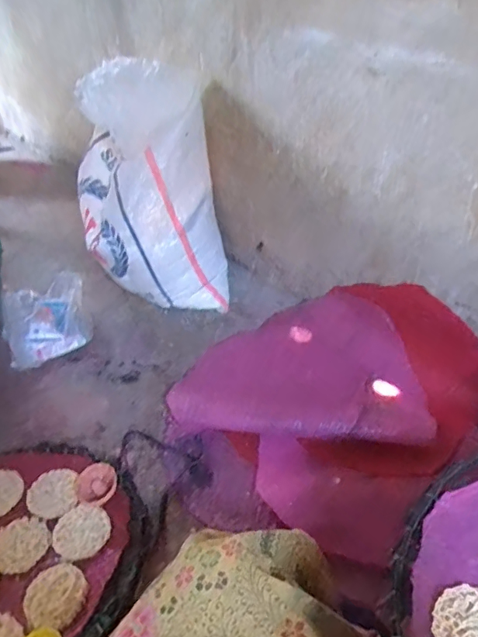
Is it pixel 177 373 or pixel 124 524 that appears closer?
pixel 124 524

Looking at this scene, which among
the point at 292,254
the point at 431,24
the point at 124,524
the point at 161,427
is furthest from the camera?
the point at 292,254

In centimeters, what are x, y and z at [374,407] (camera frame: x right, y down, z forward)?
(21.8, 14.3, 78.5)

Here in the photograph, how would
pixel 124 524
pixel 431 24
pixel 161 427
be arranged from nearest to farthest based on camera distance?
pixel 431 24, pixel 124 524, pixel 161 427

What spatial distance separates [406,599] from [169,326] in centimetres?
70.2

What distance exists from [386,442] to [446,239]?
1.046 feet

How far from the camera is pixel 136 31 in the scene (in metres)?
1.02

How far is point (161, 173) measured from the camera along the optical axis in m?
0.92

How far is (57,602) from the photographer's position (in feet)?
2.01

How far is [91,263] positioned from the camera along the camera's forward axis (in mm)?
1278

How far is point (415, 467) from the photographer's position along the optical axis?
0.70 m

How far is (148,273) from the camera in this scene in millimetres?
1008

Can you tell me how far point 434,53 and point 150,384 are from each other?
68.6 centimetres

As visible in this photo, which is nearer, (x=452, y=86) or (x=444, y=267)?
(x=452, y=86)

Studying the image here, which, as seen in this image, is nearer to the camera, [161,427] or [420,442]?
[420,442]

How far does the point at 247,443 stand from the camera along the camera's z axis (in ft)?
2.55

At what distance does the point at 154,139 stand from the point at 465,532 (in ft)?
2.56

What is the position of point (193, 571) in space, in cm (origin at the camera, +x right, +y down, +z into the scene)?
(-4.2, 23.3, 44.8)

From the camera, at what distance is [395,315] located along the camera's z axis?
2.913ft

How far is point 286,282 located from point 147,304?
0.31 m

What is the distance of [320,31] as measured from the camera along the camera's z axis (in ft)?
2.38

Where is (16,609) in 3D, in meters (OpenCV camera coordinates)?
(-0.281, 0.368, 0.615)

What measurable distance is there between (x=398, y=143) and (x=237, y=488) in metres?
0.56
